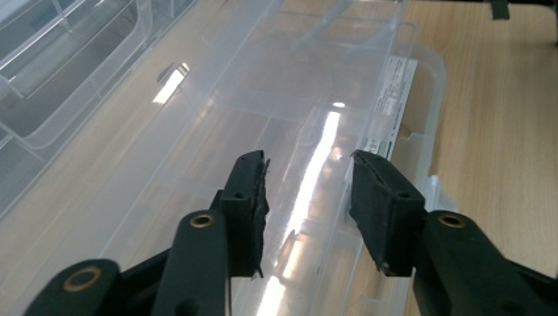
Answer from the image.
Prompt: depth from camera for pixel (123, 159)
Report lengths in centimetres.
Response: The distance between the lens and pixel (123, 159) is 38.5 cm.

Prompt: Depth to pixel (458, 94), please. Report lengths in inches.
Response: In camera coordinates, pixel (458, 94) has a depth of 13.6 in.

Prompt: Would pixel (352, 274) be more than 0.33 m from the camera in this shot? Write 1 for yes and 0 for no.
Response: 0

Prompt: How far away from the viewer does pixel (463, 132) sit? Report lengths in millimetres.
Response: In this image, the depth of pixel (463, 132) is roughly 317 mm.

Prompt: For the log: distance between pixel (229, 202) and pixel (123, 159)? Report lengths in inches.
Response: Between pixel (229, 202) and pixel (123, 159), the distance is 14.4 in.

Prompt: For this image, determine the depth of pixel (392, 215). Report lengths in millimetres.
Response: Pixel (392, 215) is at a depth of 73 mm.

